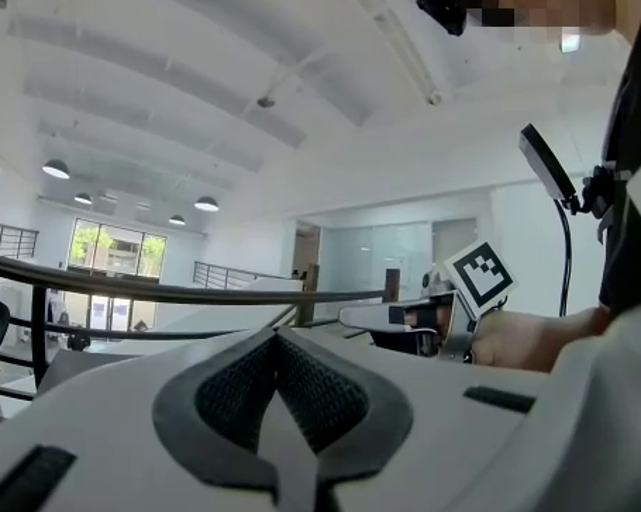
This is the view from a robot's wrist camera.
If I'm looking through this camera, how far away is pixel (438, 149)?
2.44 m
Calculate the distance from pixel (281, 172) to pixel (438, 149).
3.01 m
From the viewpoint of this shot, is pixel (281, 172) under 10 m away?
yes
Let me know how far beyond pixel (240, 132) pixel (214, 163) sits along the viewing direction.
0.91 m
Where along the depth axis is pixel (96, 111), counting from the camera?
1.99 m
